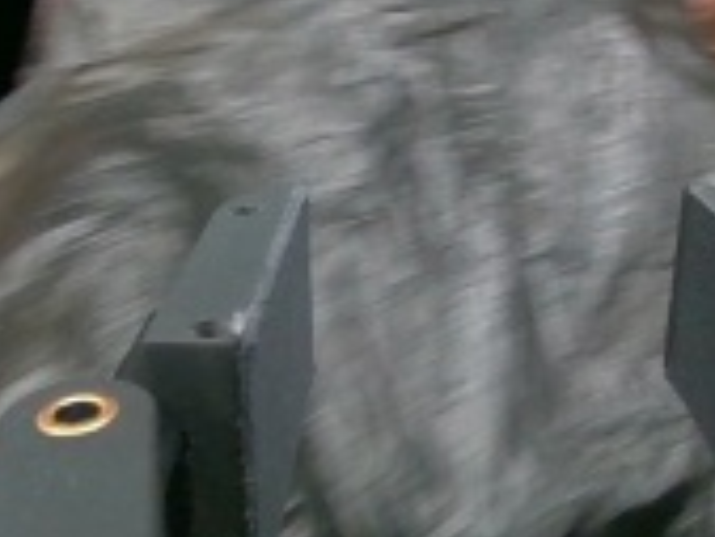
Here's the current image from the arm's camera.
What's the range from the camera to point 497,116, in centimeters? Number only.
18.2

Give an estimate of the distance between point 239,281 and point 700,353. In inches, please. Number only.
2.0

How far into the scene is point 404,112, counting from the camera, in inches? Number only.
7.1

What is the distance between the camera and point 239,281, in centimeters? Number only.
8.3

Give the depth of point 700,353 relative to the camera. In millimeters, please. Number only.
97

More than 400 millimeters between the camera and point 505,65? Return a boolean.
False

